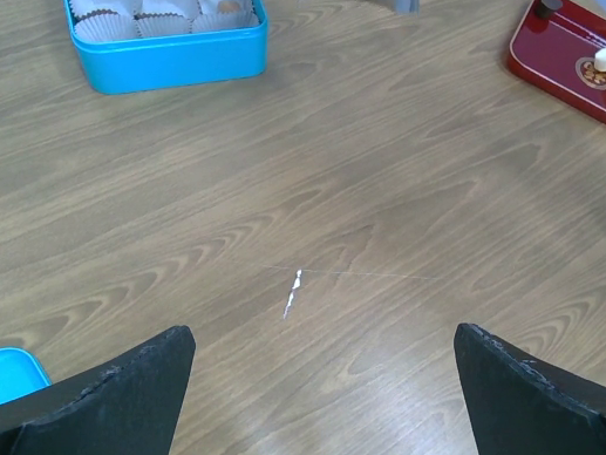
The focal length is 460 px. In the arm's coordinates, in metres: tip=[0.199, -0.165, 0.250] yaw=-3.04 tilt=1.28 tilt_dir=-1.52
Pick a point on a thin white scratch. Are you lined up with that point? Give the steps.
Thin white scratch: pixel (295, 284)
Where the gripper would land if it went straight down: (276, 418)
Error right in the picture ≈ 0.014 m
Error up in the picture ≈ 0.119 m
Picture right, in the arm's axes = (cos(yaw), sin(yaw)) = (cos(-3.04), sin(-3.04)) = (-0.995, -0.101)
Picture up, in the arm's axes = (-sin(yaw), cos(yaw)) = (0.101, -0.995)
Move = error right × picture right + error up × picture up = 0.014 × (-0.995, -0.101) + 0.119 × (0.101, -0.995) = (-0.002, -0.120) m
New position = tip + move = (0.199, -0.165) + (-0.002, -0.120) = (0.197, -0.285) m
Length of the move = √((-0.002)² + (-0.120)²) = 0.120 m
Lined up (within 0.02 m)? 0.120 ≥ 0.02, so no
